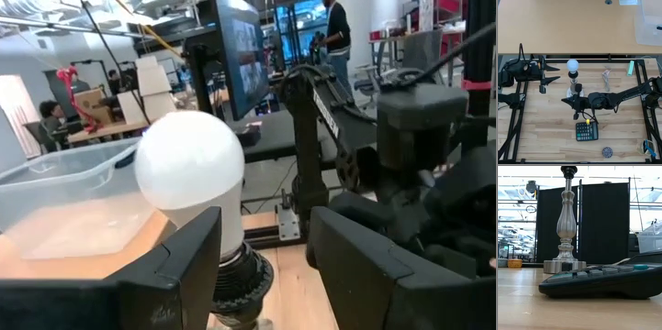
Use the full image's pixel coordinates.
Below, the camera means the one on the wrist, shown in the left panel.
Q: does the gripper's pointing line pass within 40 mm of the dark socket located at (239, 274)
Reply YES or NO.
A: NO
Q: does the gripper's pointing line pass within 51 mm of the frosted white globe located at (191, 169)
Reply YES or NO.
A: YES
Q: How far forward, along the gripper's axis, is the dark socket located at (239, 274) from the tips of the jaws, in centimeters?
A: ~5.8 cm
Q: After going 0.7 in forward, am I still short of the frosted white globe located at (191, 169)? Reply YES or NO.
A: YES
